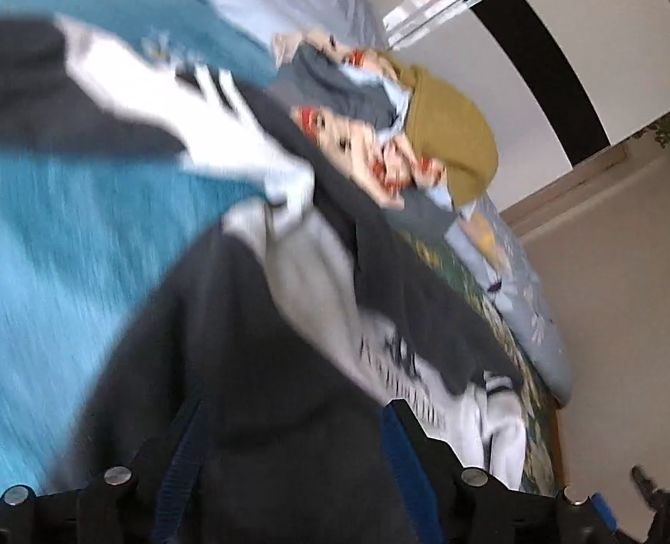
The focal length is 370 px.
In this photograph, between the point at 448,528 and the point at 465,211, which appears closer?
the point at 448,528

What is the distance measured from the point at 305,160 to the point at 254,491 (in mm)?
231

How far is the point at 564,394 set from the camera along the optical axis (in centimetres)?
95.3

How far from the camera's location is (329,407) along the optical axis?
0.687 ft

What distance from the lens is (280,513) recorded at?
14.6 centimetres

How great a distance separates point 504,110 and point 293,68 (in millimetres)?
1519

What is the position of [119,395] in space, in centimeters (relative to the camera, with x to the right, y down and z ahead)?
(-8.0, 4.5, 11.4)

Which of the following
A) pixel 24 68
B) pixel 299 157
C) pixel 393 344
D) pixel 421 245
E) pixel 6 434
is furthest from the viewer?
pixel 421 245

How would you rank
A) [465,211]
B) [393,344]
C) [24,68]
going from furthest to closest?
[465,211], [393,344], [24,68]

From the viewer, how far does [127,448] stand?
0.341ft

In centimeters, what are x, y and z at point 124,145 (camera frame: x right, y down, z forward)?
(-11.9, -7.7, 17.9)

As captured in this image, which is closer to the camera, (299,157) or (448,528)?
(448,528)

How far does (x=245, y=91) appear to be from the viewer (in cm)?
27.5

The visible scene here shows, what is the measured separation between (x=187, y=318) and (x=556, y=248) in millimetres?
3273

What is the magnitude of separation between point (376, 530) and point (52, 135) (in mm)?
305

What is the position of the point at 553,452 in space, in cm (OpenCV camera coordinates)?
(56.9, 43.1, 72.1)

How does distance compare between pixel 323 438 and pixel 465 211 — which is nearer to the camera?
pixel 323 438

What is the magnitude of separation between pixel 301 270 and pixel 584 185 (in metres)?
3.606

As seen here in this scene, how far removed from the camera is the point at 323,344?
23.9 centimetres

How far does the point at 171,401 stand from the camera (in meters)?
0.131

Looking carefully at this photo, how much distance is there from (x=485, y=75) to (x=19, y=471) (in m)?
1.942

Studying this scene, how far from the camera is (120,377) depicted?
4.67 inches

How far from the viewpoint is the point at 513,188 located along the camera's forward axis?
178.6 cm
